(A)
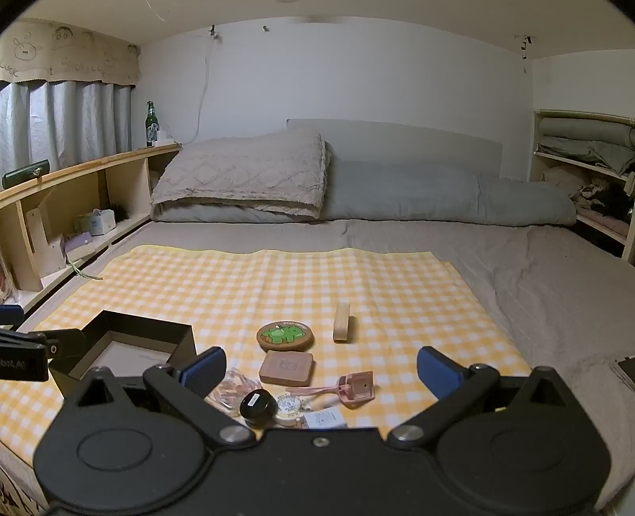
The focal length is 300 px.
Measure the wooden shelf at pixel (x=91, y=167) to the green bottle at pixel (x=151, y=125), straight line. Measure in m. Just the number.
0.68
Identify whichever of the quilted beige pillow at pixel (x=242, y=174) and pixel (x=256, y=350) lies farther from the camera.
quilted beige pillow at pixel (x=242, y=174)
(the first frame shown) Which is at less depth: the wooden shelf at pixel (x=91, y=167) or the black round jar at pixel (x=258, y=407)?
black round jar
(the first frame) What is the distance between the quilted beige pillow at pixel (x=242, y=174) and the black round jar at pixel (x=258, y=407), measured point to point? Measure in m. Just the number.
0.92
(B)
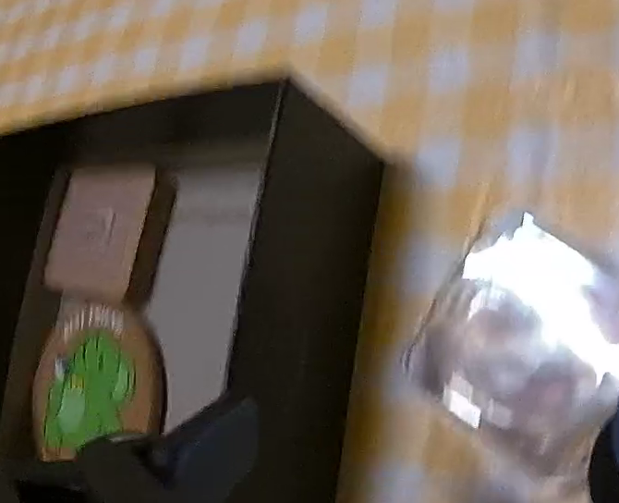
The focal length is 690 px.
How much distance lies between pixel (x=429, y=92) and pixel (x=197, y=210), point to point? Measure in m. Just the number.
0.12
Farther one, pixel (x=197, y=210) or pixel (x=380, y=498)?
pixel (x=197, y=210)
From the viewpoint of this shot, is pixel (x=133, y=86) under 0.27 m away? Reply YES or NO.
NO
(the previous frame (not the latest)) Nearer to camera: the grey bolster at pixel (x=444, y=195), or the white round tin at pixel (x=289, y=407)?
white round tin
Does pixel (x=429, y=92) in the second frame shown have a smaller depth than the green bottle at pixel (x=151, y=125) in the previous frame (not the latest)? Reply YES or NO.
YES
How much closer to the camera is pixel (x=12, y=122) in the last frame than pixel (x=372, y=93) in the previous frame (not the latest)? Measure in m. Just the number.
0.77
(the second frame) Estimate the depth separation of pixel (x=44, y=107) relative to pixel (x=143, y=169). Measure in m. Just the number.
0.11
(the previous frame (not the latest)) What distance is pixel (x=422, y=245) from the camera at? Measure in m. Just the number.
0.94
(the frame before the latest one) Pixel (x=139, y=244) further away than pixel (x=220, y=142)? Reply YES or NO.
NO
